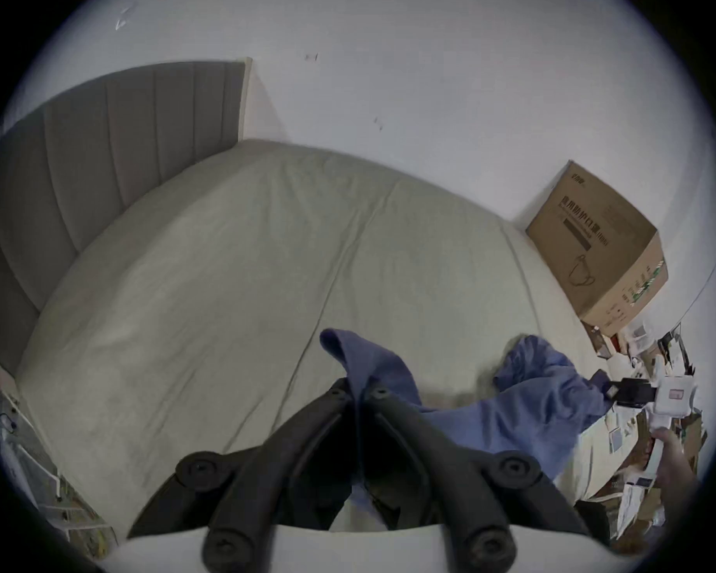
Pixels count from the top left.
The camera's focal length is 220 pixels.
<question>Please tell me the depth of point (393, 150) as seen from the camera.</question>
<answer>It's roughly 818 mm from the lens.</answer>
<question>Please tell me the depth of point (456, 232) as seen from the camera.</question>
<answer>It's roughly 597 mm from the lens.</answer>
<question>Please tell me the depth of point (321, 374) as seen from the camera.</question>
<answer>It's roughly 243 mm from the lens.</answer>
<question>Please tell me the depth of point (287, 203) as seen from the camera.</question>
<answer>It's roughly 458 mm from the lens.</answer>
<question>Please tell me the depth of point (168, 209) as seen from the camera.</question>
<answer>It's roughly 352 mm from the lens.</answer>
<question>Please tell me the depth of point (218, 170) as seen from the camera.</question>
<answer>It's roughly 509 mm from the lens.</answer>
